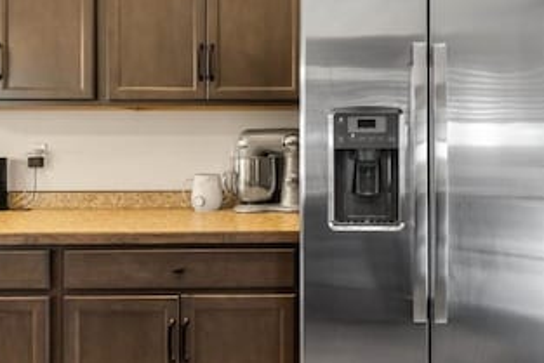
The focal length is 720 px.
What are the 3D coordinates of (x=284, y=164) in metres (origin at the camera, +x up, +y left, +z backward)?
(0.08, -0.06, -3.16)

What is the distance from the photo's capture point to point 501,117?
2197 millimetres

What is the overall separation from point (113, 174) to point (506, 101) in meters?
1.92

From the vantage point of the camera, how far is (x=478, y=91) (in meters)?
2.20

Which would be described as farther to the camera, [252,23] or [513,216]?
[252,23]

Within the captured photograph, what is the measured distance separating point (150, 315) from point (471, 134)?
4.23ft

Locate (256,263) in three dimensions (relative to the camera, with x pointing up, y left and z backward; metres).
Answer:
(-0.29, 0.05, -2.59)

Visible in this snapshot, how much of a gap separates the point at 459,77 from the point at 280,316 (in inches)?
41.3

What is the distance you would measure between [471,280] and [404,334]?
0.28 meters

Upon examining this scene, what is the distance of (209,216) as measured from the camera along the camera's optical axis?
3035 millimetres

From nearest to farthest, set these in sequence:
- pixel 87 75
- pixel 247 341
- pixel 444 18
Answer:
pixel 444 18
pixel 247 341
pixel 87 75

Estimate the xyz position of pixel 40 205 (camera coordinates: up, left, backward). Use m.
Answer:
(-0.10, 1.04, -3.46)

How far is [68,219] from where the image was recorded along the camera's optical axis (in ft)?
9.88

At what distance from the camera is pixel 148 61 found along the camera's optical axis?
3.05m

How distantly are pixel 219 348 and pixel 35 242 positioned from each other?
74cm

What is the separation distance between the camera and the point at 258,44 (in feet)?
9.86

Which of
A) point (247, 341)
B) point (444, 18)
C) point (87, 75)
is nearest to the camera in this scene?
point (444, 18)

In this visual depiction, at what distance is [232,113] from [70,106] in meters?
0.69

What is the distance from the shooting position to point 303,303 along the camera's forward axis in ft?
7.62

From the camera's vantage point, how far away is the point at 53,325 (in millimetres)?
2671

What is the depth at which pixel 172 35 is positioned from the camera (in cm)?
303

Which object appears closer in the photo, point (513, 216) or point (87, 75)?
point (513, 216)
